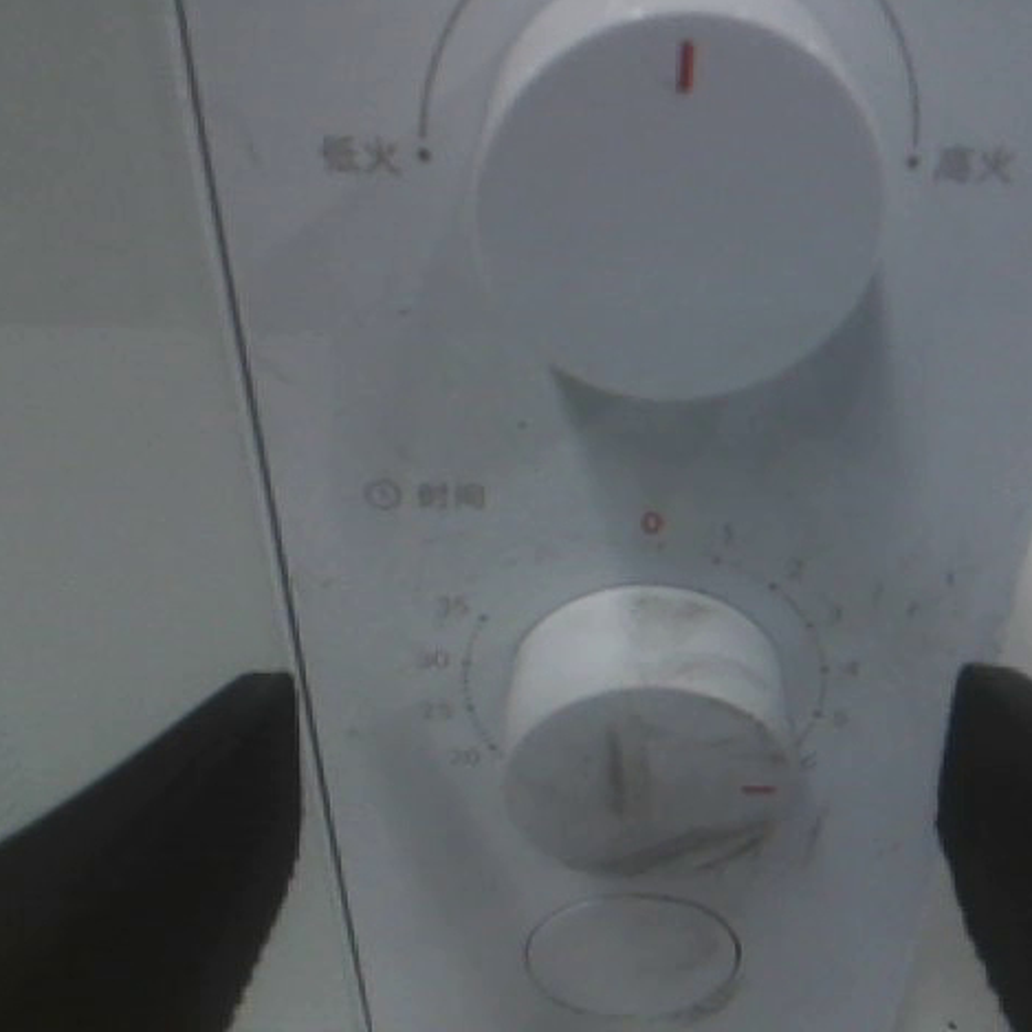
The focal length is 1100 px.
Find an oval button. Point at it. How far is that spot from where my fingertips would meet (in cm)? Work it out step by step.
Where the fingertips would meet: at (623, 745), depth ≈ 12.0 cm
Oval button: at (628, 953), depth ≈ 19.0 cm
Ahead = object depth - fingertip depth = 19.0 - 12.0 = 7.0 cm
Right of the fingertips ≈ 0.1 cm
Down from the fingertips ≈ 5.4 cm
Distance = √(ahead² + right² + down²) = √(7.0² + 0.1² + 5.4²) = 8.8 cm
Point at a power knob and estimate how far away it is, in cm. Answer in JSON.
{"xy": [678, 207], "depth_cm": 10.2}
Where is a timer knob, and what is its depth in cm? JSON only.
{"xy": [645, 722], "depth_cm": 13.6}
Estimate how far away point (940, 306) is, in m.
0.124
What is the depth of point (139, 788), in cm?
9.0
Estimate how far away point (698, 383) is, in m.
0.112
